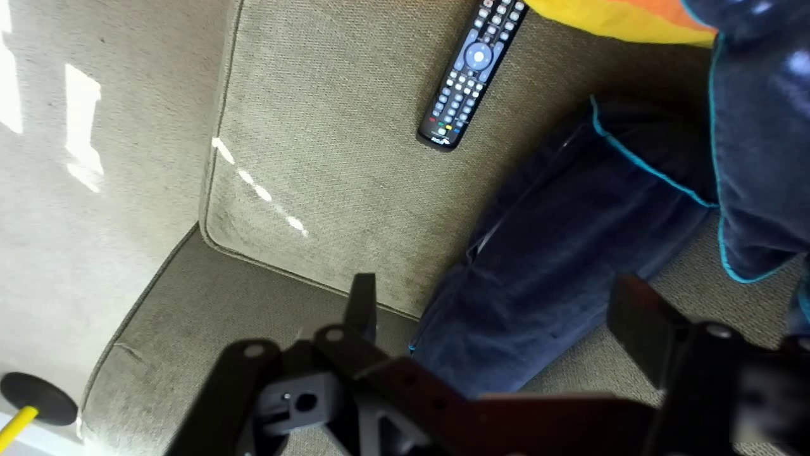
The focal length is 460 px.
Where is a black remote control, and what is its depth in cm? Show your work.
Pixel: (476, 62)
Opposite edges: (451, 61), (490, 81)
Size in pixels = √((490 − 451)² + (81 − 61)²) = 44 px
True size ≈ 4.5 cm
Distance = focal length × true size ÷ size in pixels = 460 × 4.5 ÷ 44 = 47.0 cm
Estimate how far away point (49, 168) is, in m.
1.22
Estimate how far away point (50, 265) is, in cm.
146.6
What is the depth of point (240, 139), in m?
0.57
